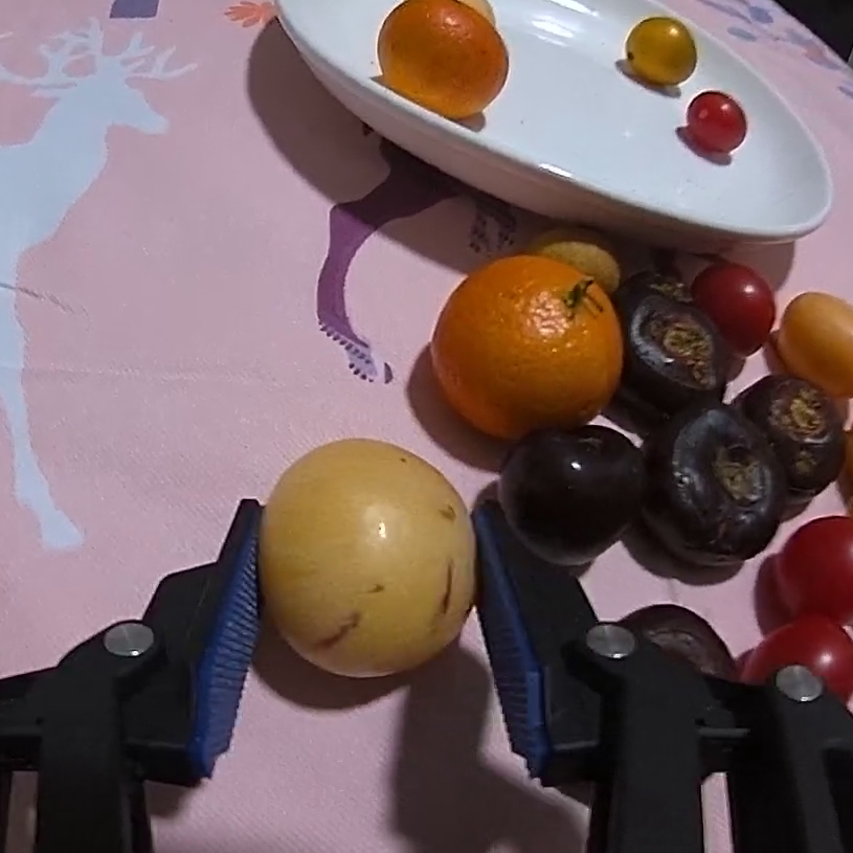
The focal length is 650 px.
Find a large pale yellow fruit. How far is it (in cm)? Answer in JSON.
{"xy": [367, 542], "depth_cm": 9.6}
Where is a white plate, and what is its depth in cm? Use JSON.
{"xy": [583, 146], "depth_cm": 23.7}
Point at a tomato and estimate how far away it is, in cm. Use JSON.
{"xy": [827, 570], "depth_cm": 12.0}
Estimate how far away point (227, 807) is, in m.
0.096
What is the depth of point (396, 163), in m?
0.216
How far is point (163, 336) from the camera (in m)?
0.158
